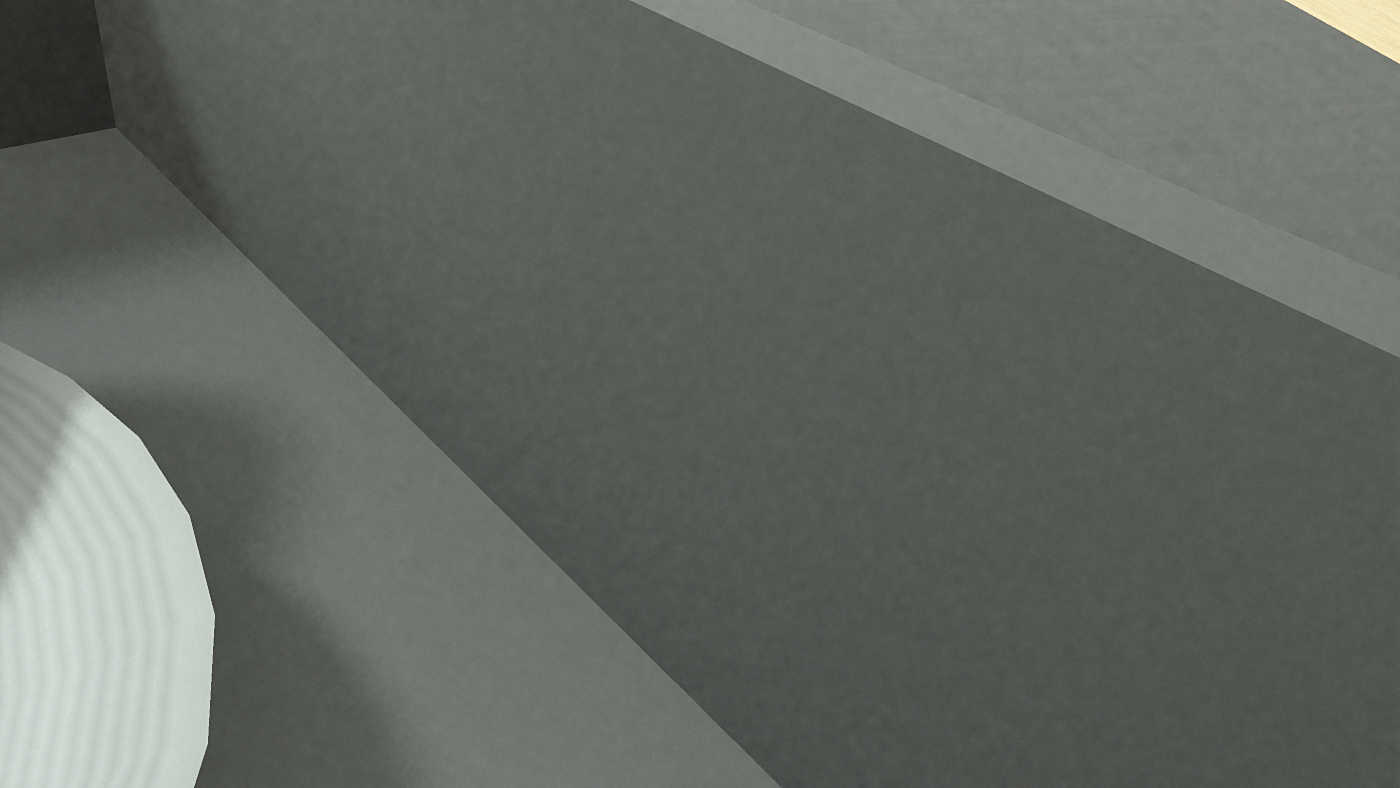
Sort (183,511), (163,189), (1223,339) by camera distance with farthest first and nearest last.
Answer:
1. (163,189)
2. (183,511)
3. (1223,339)

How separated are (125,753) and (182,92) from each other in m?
0.158

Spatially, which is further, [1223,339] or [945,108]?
[945,108]

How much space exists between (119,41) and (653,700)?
0.186 m

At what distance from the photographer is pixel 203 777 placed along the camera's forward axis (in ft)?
0.524

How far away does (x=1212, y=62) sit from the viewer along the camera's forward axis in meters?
0.370

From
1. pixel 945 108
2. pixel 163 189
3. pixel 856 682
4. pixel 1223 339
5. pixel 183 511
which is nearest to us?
pixel 1223 339

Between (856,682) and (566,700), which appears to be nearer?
(856,682)

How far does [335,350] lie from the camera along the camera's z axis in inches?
9.31

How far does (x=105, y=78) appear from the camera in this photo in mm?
308

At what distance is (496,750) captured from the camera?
0.537 ft

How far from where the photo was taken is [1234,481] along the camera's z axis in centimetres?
10.0

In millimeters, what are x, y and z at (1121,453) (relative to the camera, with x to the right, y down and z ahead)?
(28, 4, 108)

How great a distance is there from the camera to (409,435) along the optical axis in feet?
0.710

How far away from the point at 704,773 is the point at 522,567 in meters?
0.040

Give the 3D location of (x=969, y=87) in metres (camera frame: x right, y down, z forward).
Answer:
(0.059, -0.067, 0.352)

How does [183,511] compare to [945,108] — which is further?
[183,511]

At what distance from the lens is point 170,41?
10.49 inches

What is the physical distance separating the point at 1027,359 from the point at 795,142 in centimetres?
2.8

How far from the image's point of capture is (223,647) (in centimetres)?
17.7

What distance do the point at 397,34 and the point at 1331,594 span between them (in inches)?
5.10

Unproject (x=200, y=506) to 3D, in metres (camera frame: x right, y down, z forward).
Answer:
(-0.062, 0.014, 0.201)

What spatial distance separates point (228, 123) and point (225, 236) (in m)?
0.025
